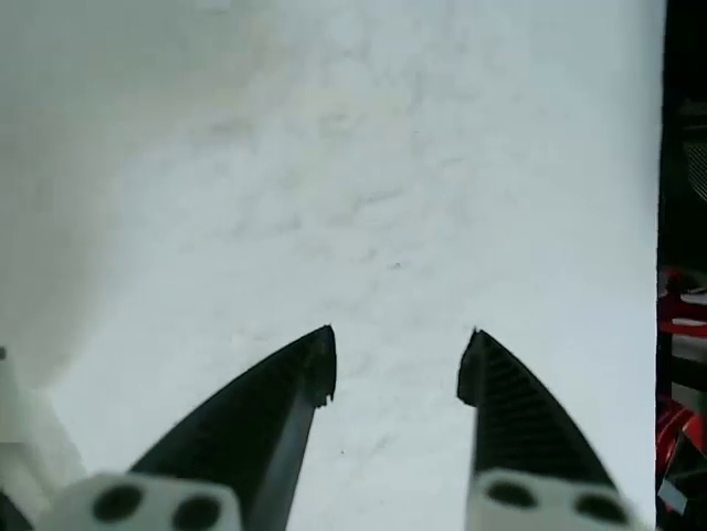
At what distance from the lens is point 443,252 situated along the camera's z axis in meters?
0.300

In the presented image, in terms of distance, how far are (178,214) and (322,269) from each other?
0.075m

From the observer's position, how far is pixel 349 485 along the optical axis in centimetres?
28.2

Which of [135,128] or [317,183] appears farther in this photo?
[317,183]

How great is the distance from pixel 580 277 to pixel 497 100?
0.162 meters

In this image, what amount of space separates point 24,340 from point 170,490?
143 mm

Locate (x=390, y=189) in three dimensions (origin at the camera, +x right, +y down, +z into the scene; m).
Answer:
(0.014, -0.041, 0.269)

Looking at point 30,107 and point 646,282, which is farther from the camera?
point 646,282

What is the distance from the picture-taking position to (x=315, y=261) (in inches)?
9.78

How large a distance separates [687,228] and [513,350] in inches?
14.56

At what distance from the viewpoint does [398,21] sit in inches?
10.05

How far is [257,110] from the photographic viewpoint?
220 mm

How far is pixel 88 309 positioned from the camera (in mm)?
193

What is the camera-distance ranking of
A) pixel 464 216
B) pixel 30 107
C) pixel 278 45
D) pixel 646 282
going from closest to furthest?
pixel 30 107 < pixel 278 45 < pixel 464 216 < pixel 646 282

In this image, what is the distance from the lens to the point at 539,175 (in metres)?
0.341

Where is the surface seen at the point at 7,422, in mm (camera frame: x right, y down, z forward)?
(-131, 57, 181)

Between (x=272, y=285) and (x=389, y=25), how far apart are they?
14.3cm

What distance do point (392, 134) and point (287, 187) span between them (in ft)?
0.224

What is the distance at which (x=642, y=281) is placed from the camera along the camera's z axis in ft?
1.462

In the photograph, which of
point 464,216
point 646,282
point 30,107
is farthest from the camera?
point 646,282

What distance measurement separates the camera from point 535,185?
34.0 cm

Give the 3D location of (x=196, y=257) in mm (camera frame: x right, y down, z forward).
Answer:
(-72, -4, 214)
